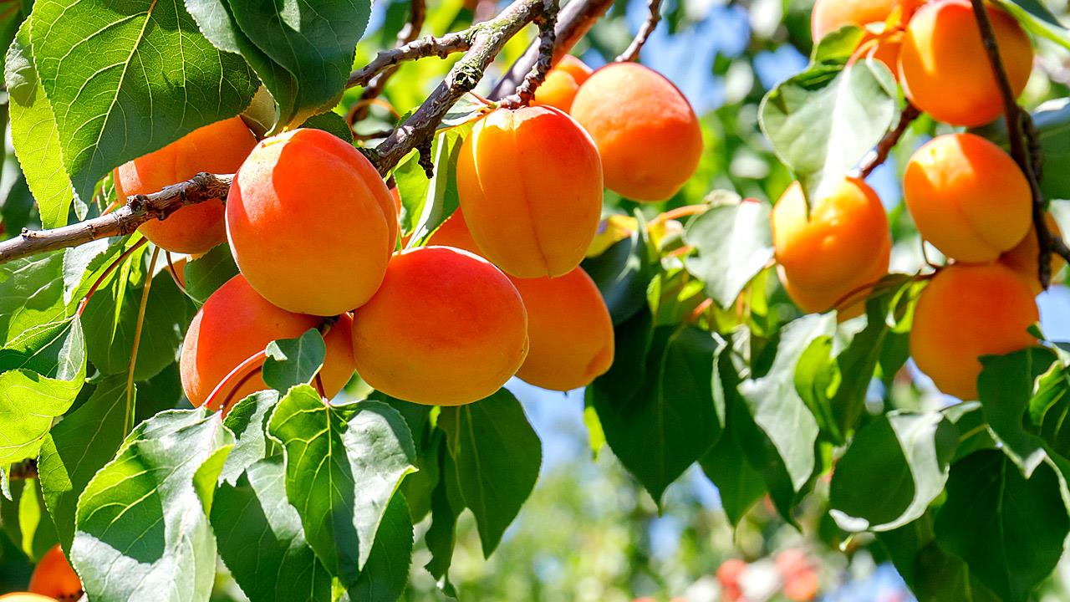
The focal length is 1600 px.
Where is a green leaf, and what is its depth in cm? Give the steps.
Location: (341, 471)
Edge pixels: (312, 388), (352, 583)
Apparent span = sqrt((352 - 312)**2 + (583 - 388)**2) = 199 px
Real span ~ 4.8 cm
Distance = focal length * real span / apparent span = 1600 * 4.8 / 199 = 38.6 cm
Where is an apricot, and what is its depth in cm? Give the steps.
Location: (310, 223)
Edge pixels: (278, 135), (343, 311)
Apparent span = sqrt((343 - 278)**2 + (311 - 135)**2) = 188 px
Real span ~ 4.8 cm
Distance = focal length * real span / apparent span = 1600 * 4.8 / 188 = 40.9 cm
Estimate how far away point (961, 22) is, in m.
0.599
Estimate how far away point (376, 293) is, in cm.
42.5
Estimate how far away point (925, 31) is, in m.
0.606
